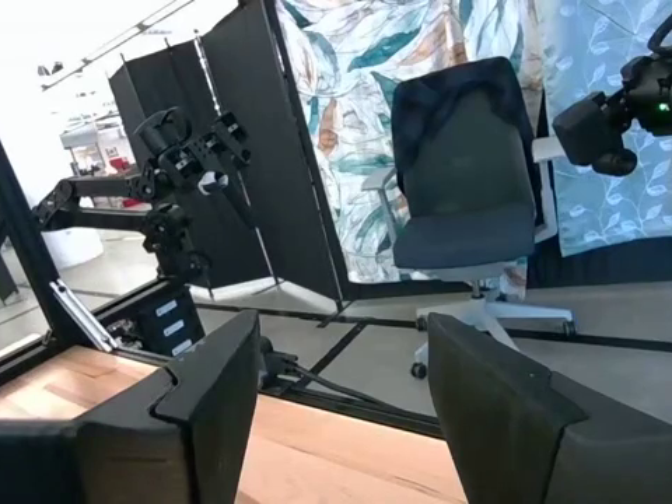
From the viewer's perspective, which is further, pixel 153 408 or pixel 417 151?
pixel 417 151

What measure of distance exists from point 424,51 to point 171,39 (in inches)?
72.48

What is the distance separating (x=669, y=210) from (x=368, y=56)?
1314 millimetres

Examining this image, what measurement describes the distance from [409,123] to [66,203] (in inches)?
45.26

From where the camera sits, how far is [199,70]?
9.090ft

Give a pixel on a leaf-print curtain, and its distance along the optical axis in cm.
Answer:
[340,63], 202.7 cm

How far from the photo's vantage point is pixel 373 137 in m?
2.083

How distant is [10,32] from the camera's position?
4.040 m

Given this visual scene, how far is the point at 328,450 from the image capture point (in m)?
0.366

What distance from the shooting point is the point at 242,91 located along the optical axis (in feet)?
8.335

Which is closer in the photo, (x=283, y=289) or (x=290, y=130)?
(x=290, y=130)

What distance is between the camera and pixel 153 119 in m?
0.825

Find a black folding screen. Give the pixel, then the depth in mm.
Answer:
(265,154), 2624 mm

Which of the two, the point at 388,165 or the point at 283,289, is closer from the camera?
the point at 388,165

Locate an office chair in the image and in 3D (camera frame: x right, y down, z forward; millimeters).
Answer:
(461,167), at (434, -295, 1610)

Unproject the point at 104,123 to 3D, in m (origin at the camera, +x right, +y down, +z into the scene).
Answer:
(-2.317, -1.279, 4.386)

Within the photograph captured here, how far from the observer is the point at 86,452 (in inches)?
1.32

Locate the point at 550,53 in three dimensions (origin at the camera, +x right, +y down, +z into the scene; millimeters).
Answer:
(738, -683, 1601)

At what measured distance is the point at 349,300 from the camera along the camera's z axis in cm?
268.1

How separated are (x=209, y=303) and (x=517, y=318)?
7.385ft
